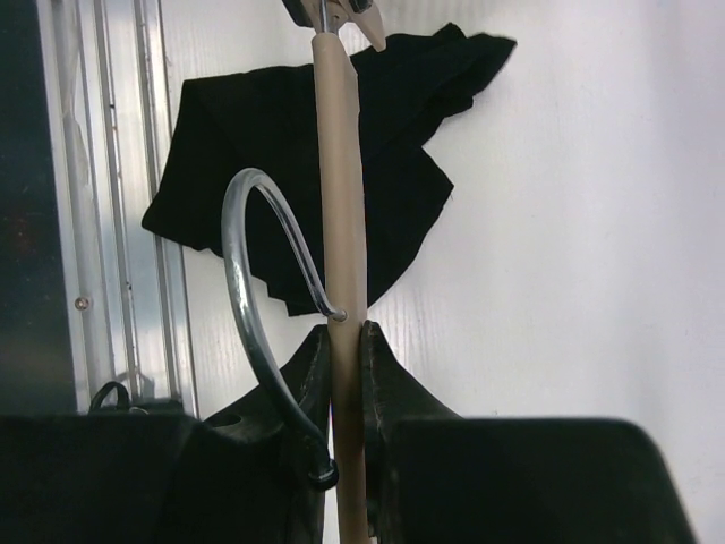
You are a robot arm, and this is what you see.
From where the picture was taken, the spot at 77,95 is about 339 millimeters away.
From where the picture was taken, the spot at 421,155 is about 359 millimeters away.
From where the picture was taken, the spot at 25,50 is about 335 millimeters away.
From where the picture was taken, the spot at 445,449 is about 33 millimeters away.
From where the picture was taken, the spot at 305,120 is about 336 millimeters away.
